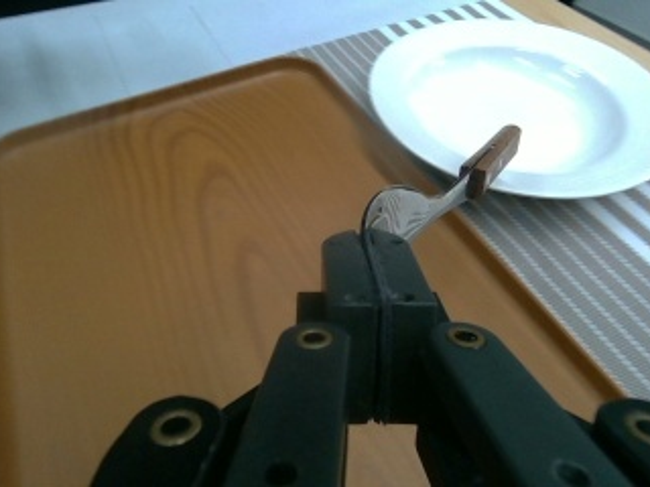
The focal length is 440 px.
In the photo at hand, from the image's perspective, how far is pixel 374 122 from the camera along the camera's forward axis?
33.5 cm

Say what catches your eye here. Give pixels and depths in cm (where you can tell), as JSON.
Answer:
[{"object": "plate", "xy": [594, 112], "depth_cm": 33.4}, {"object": "tray", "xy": [145, 252], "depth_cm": 26.5}, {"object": "spoon", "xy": [431, 199]}]

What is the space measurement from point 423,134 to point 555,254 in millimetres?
115

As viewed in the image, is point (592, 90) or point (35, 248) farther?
point (592, 90)

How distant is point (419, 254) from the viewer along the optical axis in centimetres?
26.3

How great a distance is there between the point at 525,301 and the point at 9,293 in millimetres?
287

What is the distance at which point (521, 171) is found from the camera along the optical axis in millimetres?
283

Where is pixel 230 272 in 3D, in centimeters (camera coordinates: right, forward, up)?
(-5.5, 25.6, -1.7)

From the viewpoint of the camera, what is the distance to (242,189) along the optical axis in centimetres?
29.6

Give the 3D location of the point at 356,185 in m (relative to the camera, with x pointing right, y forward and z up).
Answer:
(0.021, 0.298, 0.039)

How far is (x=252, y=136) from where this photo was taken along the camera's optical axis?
329 millimetres

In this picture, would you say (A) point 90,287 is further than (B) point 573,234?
No

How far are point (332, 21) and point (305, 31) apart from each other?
0.03 m

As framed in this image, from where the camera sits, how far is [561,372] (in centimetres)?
21.9

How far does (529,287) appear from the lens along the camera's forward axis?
252mm

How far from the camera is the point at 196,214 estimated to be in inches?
11.15

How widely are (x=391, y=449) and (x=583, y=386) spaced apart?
100 millimetres

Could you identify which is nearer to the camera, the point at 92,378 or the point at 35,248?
the point at 92,378
